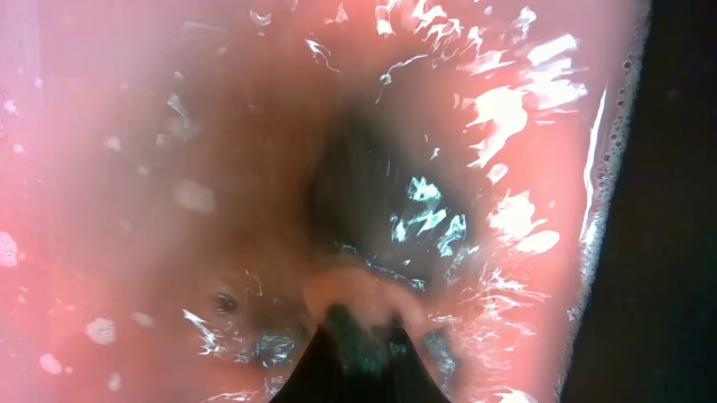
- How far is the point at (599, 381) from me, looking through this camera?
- 0.085 m.
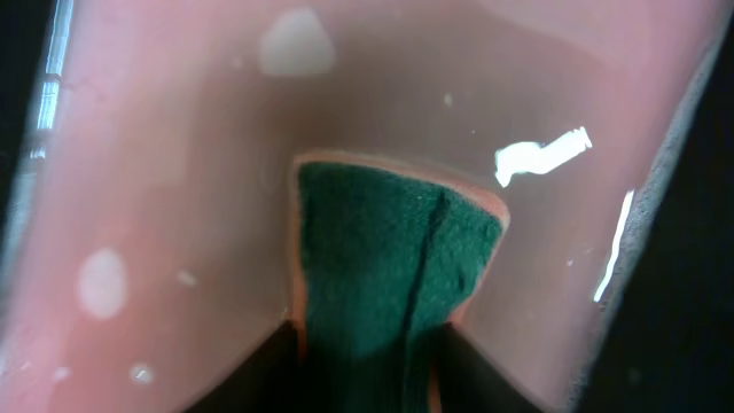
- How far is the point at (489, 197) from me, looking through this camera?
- 0.103 m.
